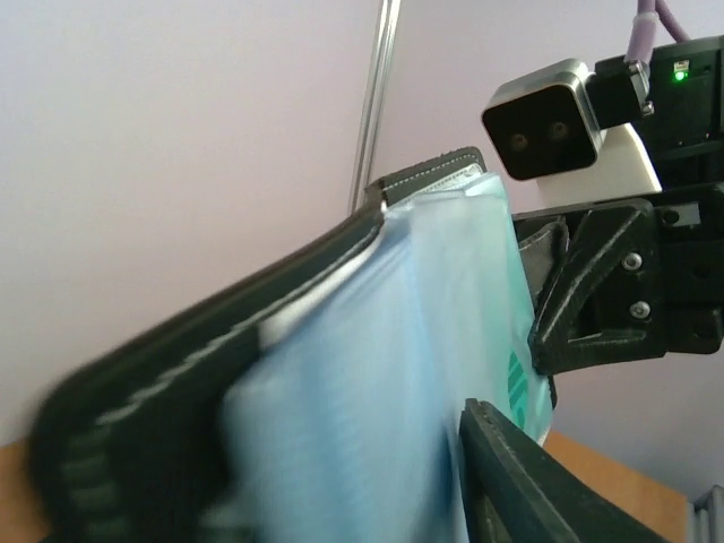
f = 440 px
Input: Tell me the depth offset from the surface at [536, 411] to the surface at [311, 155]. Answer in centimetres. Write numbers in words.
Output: Sixty-six centimetres.
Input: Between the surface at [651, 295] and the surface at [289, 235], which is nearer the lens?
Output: The surface at [651, 295].
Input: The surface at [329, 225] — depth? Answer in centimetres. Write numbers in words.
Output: Ninety-two centimetres.
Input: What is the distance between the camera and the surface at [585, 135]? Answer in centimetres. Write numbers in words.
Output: Nineteen centimetres.
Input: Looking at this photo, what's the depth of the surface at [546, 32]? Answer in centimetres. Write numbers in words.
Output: Sixty-nine centimetres.
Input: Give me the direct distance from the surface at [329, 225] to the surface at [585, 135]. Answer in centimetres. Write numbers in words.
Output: Seventy-five centimetres.
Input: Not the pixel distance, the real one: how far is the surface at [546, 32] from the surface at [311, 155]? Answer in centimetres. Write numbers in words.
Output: Forty-three centimetres.
